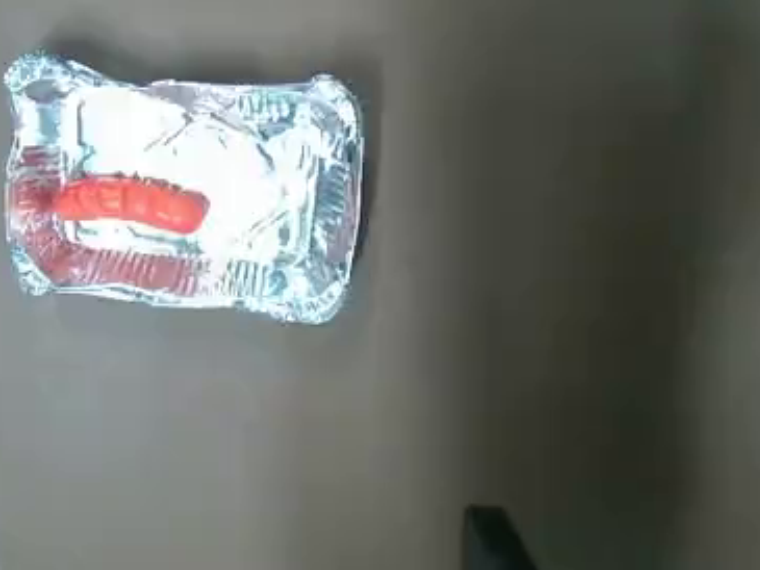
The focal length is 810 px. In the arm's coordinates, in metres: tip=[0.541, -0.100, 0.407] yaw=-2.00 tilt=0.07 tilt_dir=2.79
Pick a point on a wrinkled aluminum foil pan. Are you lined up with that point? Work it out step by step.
Wrinkled aluminum foil pan: at (300, 215)
Where the gripper would land: (266, 216)
Offset right in the picture ~ 0.023 m
Offset up in the picture ~ 0.001 m
Picture right, in the arm's axes = (cos(yaw), sin(yaw)) = (cos(-2.00), sin(-2.00)) = (-0.416, -0.909)
Picture up, in the arm's axes = (-sin(yaw), cos(yaw)) = (0.909, -0.416)
Move = offset right * picture right + offset up * picture up = 0.023 * (-0.416, -0.909) + 0.001 * (0.909, -0.416) = (-0.009, -0.021) m
Goal = tip + move = (0.541, -0.100) + (-0.009, -0.021) = (0.532, -0.121) m
Distance to move = sqrt((-0.009)**2 + (-0.021)**2) = 0.023 m
Lined up (within 0.02 m)? 0.023 >= 0.02, so no
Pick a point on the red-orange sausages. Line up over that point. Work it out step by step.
Red-orange sausages: at (132, 204)
Where the gripper would land: (266, 216)
Offset right in the picture ~ -0.090 m
Offset up in the picture ~ 0.008 m
Picture right, in the arm's axes = (cos(yaw), sin(yaw)) = (cos(-2.00), sin(-2.00)) = (-0.416, -0.909)
Picture up, in the arm's axes = (-sin(yaw), cos(yaw)) = (0.909, -0.416)
Move = offset right * picture right + offset up * picture up = -0.090 * (-0.416, -0.909) + 0.008 * (0.909, -0.416) = (0.045, 0.078) m
Goal = tip + move = (0.541, -0.100) + (0.045, 0.078) = (0.586, -0.022) m
Distance to move = sqrt(0.045**2 + 0.078**2) = 0.090 m
Lined up already (within 0.02 m)? 0.090 >= 0.02, so no
